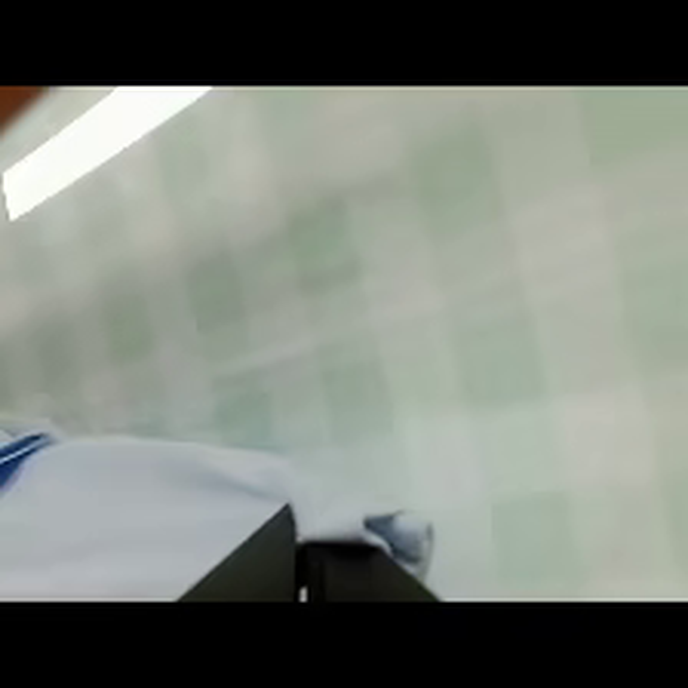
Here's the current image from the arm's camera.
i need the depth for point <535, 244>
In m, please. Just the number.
0.331
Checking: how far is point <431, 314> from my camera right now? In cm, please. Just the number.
36.0
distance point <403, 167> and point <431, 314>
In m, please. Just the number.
0.078
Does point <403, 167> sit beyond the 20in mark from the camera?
no
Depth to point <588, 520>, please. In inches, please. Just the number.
13.1
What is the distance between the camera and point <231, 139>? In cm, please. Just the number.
42.2
